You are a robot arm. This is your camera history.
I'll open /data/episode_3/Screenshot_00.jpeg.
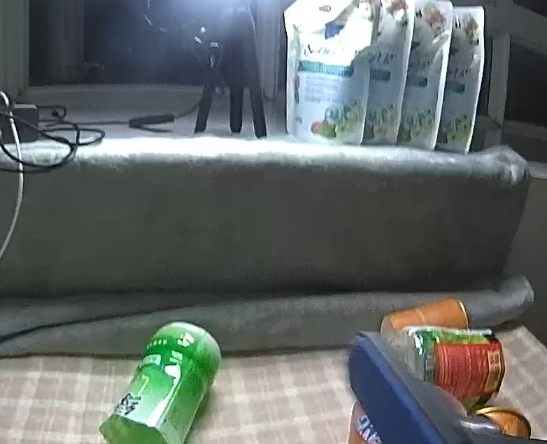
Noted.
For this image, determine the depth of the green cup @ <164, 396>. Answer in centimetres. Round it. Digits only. 29
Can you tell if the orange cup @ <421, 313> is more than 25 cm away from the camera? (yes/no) yes
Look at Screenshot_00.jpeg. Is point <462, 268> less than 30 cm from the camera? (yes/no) no
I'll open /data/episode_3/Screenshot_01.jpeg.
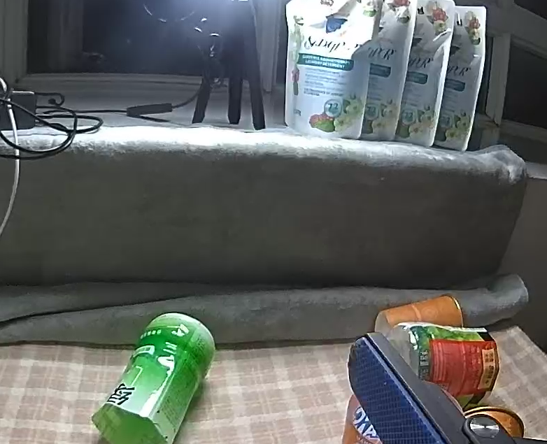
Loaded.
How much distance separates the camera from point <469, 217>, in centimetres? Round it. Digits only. 51
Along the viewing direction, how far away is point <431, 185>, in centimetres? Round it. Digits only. 48
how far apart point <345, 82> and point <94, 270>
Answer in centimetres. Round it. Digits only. 37
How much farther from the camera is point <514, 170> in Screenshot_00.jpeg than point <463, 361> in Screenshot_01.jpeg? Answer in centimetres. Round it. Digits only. 18
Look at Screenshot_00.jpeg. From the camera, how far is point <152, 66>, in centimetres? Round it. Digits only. 108
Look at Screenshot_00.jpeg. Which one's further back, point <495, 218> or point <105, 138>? point <495, 218>
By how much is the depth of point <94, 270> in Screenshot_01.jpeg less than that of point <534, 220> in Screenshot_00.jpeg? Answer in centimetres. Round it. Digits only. 15
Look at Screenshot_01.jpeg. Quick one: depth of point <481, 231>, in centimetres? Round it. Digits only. 53
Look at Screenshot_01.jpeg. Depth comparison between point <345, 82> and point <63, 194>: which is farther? point <345, 82>
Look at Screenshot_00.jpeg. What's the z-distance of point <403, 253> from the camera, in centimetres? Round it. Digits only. 50
